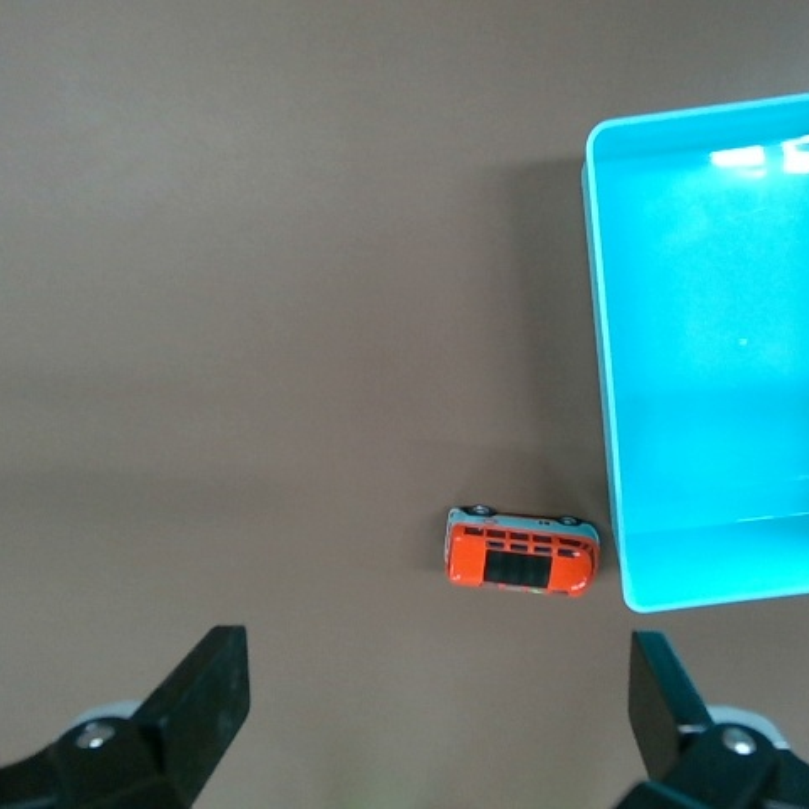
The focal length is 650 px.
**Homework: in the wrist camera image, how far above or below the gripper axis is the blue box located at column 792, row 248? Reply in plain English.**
In the wrist camera image, the vertical offset of the blue box from the gripper's pointing line is 140 millimetres up.

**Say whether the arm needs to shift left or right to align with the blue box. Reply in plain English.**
The blue box lies to the gripper's right.

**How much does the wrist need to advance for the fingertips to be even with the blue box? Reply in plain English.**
The fingertips would draw level with the blue box after a forward move of 340 millimetres.

